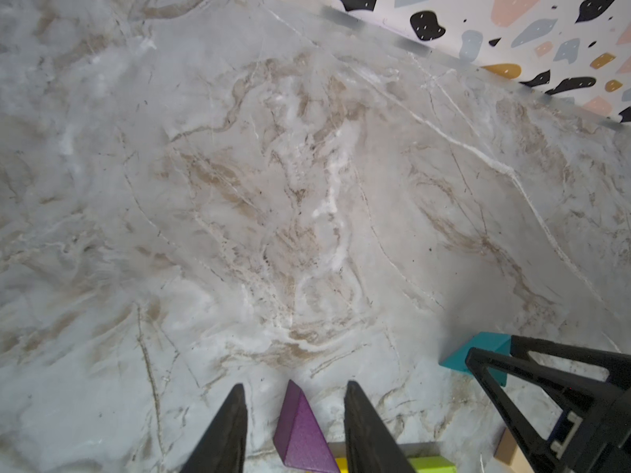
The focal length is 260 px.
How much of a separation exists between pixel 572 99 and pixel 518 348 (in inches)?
16.06

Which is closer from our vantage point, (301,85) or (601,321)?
(301,85)

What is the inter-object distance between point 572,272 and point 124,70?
0.489 metres

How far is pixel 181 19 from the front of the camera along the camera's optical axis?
0.227 metres

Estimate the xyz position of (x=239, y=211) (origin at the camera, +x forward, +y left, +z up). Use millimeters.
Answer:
(208, 61, 18)

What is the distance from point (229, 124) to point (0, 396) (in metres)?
0.220

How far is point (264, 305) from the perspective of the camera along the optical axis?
199mm

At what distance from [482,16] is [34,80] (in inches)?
17.38

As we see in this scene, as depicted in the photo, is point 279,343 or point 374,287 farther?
point 374,287

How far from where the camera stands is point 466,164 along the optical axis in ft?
1.014

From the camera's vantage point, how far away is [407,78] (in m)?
0.307

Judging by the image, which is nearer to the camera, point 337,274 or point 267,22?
point 337,274

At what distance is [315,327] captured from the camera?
0.686ft

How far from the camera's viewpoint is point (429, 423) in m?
0.226

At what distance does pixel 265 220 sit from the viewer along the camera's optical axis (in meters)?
0.214

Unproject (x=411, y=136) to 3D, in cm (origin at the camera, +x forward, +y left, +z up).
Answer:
(28.9, -9.8, 9.7)

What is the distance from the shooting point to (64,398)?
0.477 ft

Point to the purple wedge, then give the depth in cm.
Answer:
[301,433], 16.2 cm
